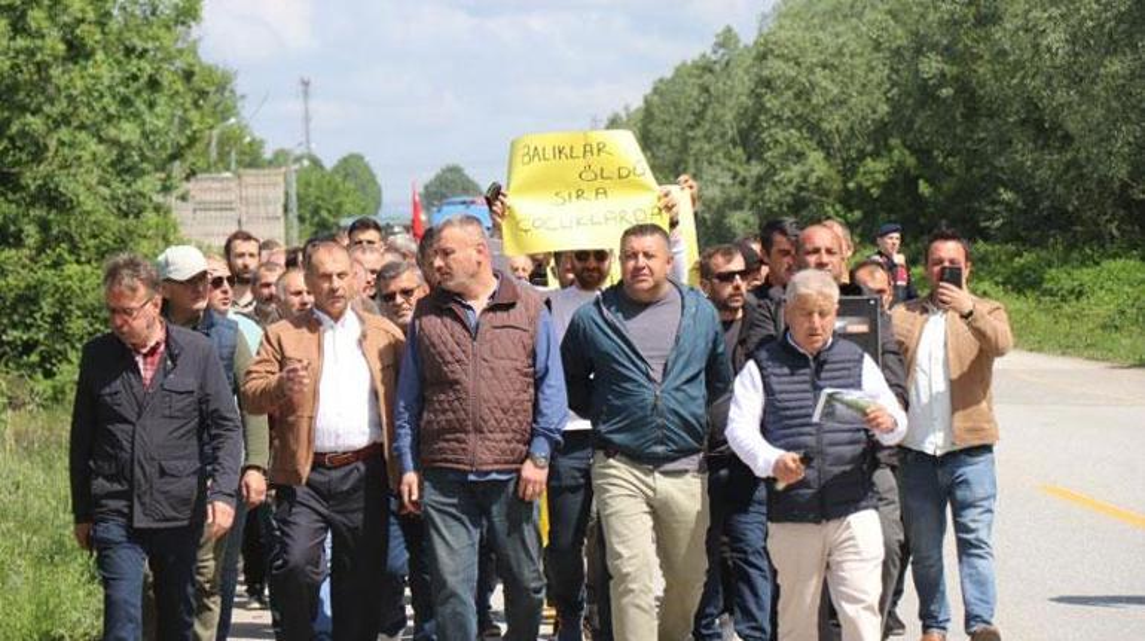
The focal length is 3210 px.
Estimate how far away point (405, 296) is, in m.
15.604
